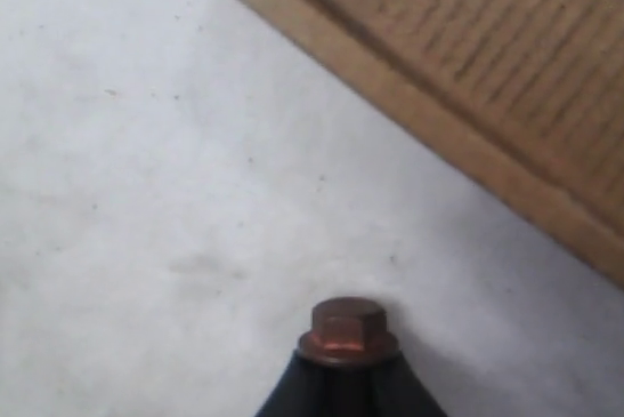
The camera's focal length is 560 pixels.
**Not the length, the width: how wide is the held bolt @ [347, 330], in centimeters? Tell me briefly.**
Measured across, the held bolt @ [347, 330] comes to 1.8 cm.

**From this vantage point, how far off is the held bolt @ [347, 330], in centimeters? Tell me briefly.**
From where the picture was taken, the held bolt @ [347, 330] is about 11.2 cm away.

